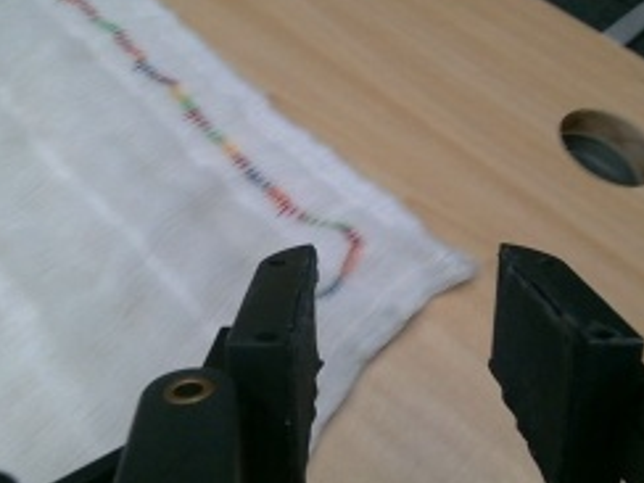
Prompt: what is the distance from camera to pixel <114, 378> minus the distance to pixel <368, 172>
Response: Approx. -6.1 cm

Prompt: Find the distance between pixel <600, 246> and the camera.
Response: Approx. 22.6 cm

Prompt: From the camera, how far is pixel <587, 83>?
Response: Approx. 28.8 cm

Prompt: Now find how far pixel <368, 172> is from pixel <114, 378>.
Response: Approx. 12.0 cm

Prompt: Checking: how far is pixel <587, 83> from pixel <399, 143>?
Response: Approx. 12.0 cm

